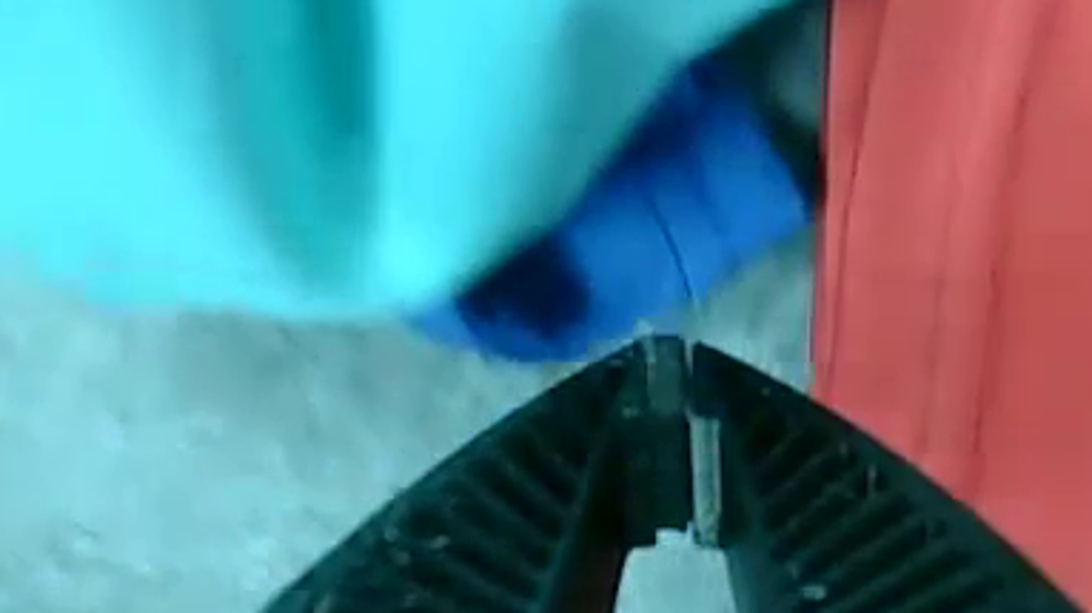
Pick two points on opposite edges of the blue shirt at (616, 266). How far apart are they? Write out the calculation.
True size ≈ 3.9 cm
Endpoints: (517, 358), (772, 122)
Apparent size = √((772 − 517)² + (358 − 122)²) = 347 px
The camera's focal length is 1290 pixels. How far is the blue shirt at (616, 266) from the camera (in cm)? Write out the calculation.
Distance from the camera = focal length × true size / apparent size = 1290 × 3.9 / 347 = 14.5 cm
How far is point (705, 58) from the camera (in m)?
0.15
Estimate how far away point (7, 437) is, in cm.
16.2
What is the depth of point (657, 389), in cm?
11.8
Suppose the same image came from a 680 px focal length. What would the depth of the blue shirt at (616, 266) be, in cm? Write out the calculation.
Distance from the camera = focal length × true size / apparent size = 680 × 3.9 / 347 = 7.6 cm
